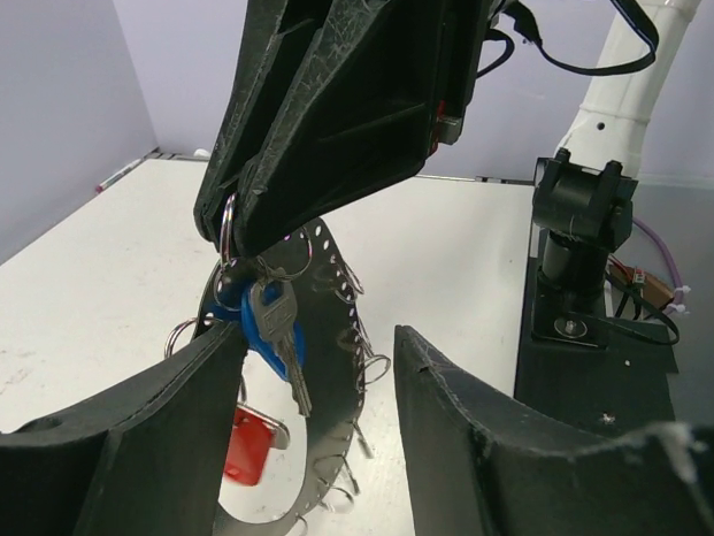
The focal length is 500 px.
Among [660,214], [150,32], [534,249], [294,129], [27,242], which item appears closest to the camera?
[294,129]

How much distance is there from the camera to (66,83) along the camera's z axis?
2.610ft

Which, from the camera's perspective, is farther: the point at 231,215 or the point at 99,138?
the point at 99,138

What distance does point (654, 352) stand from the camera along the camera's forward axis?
1.569 feet

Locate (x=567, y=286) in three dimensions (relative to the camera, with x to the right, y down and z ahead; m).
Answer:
(0.222, 0.020, 0.535)

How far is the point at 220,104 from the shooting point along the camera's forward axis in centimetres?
91.9

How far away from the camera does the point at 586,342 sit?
49.0 centimetres

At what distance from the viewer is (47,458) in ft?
0.16

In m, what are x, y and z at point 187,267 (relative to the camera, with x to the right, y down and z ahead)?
(-0.224, -0.001, 0.649)

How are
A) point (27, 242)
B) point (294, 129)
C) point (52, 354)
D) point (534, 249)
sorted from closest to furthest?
1. point (294, 129)
2. point (52, 354)
3. point (534, 249)
4. point (27, 242)

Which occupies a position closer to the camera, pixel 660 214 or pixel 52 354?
pixel 52 354

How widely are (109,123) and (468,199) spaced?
0.66 metres

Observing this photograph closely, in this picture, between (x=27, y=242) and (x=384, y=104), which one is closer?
(x=384, y=104)

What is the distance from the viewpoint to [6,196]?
0.73 m

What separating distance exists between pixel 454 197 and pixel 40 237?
0.63m

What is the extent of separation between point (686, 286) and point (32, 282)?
801 millimetres

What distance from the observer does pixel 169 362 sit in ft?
0.34

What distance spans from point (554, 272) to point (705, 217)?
0.912 ft

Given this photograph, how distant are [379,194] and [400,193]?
0.102 ft

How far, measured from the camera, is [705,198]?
0.70 meters

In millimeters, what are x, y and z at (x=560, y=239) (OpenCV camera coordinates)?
(206, -29, 516)

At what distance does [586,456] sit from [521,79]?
2.566 feet

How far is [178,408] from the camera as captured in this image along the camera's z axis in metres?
0.09
